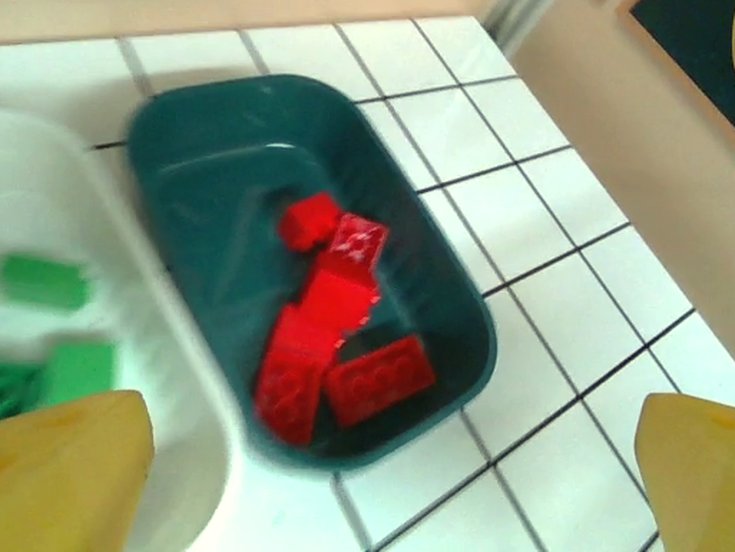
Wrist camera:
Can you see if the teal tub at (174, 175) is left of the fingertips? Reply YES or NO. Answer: YES
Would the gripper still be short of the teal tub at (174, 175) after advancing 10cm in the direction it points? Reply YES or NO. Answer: YES
